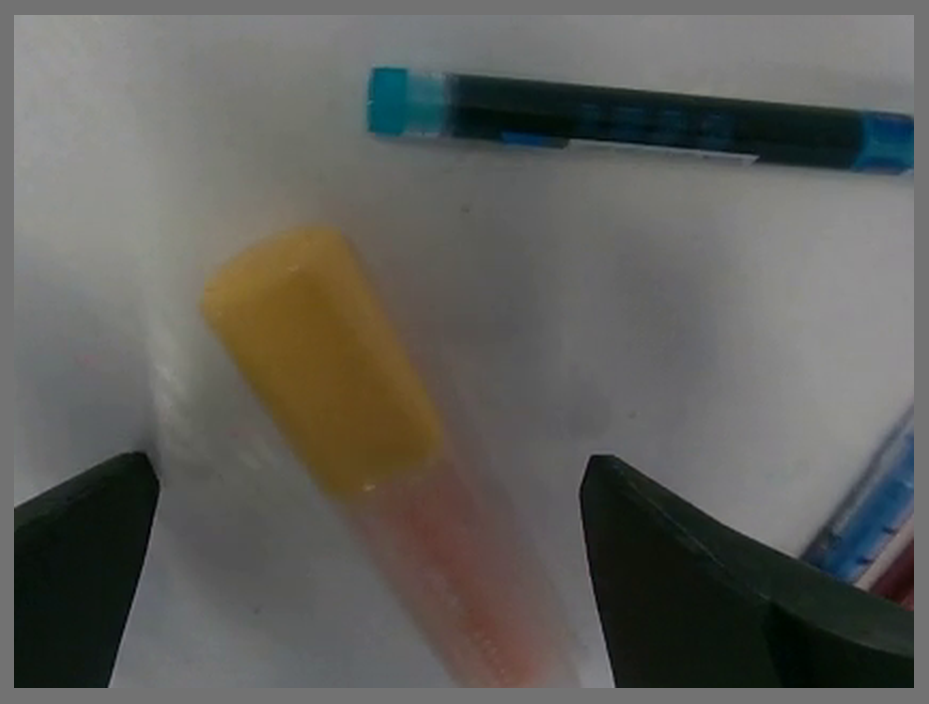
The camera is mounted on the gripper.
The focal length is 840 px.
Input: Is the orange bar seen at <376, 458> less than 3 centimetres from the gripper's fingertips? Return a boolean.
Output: true
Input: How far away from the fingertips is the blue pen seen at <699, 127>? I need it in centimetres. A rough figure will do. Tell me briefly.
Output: About 8 centimetres straight-line.
